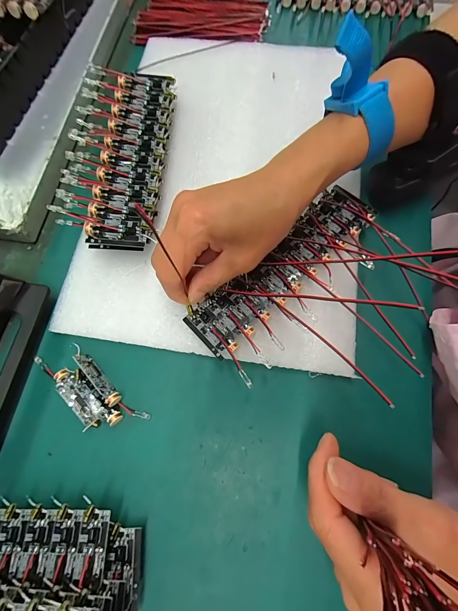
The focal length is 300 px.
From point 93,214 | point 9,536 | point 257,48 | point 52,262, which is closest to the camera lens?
point 9,536

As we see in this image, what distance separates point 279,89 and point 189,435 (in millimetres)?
312

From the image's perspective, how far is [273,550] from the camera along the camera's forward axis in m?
0.183

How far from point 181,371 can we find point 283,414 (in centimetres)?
7.7

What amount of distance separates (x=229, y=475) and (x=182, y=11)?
1.520 ft

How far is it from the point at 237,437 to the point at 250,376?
0.040 metres

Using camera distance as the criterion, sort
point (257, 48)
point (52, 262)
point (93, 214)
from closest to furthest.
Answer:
point (93, 214) < point (52, 262) < point (257, 48)

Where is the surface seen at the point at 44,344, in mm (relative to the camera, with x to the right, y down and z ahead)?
(-140, 29, 230)

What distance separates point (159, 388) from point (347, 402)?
12.9cm

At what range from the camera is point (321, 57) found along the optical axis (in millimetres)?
300

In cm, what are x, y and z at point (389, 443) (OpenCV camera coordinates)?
(10.2, 8.8, 19.4)

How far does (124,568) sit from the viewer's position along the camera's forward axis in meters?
0.172

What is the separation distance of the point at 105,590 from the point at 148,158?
27.8cm

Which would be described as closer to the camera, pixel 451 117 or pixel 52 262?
pixel 451 117

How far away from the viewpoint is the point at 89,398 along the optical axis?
20.9cm

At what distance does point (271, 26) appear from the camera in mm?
327

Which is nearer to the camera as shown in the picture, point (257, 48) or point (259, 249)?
point (259, 249)

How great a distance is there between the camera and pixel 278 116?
277 millimetres

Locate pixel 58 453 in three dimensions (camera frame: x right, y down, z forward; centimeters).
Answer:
(-11.4, 9.9, 20.3)

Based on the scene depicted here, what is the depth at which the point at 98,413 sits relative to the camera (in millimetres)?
205

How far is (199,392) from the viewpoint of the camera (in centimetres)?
21.3

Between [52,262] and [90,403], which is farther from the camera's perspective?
[52,262]

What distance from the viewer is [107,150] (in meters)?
0.236
